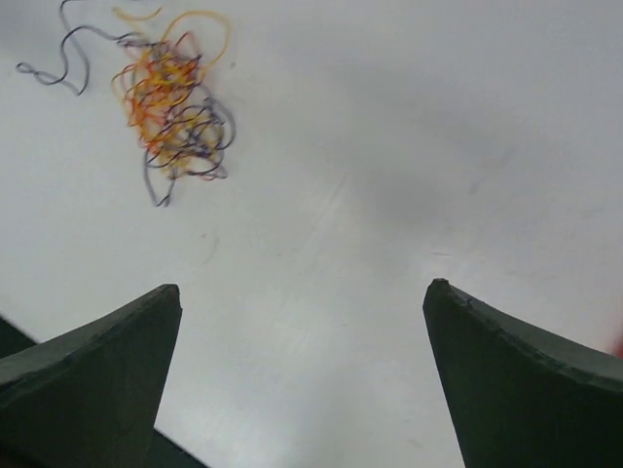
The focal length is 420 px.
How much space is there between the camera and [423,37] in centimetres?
38.5

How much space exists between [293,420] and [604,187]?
0.377 m

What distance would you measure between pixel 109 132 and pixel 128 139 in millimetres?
26

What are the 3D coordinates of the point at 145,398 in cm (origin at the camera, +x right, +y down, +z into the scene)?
(-4.6, 4.5, 11.4)

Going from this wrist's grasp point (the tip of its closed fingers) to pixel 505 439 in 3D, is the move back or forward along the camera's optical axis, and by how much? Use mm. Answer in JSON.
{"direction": "back", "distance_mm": 58}

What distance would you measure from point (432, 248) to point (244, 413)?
0.273 m

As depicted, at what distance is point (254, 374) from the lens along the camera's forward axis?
45.6 cm

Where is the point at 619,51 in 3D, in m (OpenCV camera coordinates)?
(0.259, -0.153, 0.354)

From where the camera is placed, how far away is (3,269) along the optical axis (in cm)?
51.2

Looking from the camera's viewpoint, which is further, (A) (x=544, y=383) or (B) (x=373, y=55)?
(B) (x=373, y=55)

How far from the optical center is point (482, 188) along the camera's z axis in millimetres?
388

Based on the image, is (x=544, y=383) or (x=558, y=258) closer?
(x=544, y=383)

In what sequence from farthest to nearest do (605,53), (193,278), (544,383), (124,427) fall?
(193,278) → (605,53) → (124,427) → (544,383)

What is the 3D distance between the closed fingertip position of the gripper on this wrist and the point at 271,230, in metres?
0.289

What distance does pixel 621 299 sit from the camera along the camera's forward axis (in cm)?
37.3

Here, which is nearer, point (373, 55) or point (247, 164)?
point (373, 55)

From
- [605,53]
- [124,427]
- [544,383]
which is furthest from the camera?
[605,53]

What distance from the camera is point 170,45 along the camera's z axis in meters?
0.437

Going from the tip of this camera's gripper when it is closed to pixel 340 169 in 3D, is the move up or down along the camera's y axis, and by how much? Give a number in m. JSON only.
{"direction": "up", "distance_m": 0.083}

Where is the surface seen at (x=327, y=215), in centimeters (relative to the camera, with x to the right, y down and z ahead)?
(1.6, -1.8, 42.1)

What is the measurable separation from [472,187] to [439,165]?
0.037 metres

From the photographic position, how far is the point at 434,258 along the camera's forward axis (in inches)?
15.90

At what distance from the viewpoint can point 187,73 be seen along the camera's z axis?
0.436m

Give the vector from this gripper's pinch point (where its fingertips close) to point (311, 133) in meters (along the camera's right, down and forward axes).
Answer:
(0.002, -0.119, 0.267)

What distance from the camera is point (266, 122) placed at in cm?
42.4

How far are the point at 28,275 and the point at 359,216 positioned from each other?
0.408 meters

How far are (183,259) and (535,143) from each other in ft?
1.204
